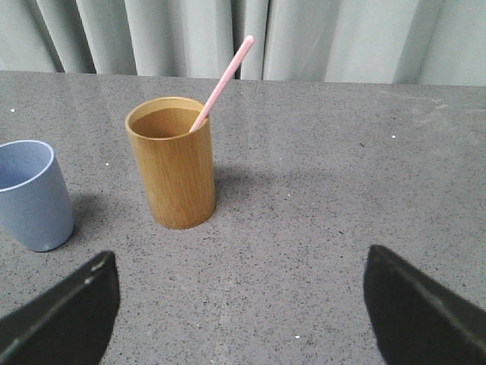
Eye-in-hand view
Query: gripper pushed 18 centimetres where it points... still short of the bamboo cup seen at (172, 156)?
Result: Yes.
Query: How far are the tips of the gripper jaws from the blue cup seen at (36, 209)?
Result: 31.5 centimetres.
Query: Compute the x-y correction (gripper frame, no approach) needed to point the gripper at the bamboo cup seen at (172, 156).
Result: Left 6.9 centimetres and down 3.8 centimetres.
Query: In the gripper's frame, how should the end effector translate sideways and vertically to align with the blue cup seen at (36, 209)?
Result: Left 20.0 centimetres and down 8.8 centimetres.
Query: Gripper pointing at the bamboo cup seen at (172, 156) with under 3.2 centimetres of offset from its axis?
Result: No.
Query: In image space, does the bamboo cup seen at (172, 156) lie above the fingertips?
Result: Yes.
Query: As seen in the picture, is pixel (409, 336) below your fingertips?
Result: Yes.
